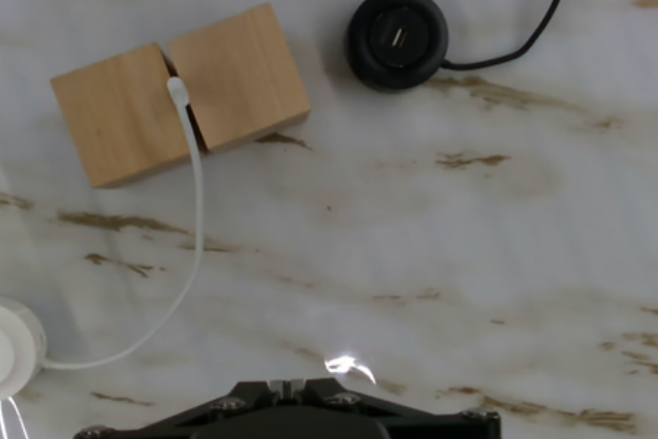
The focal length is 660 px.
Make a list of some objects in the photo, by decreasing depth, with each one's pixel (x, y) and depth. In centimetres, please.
wooden block: [244, 83], 35.0 cm
wooden block: [120, 114], 34.6 cm

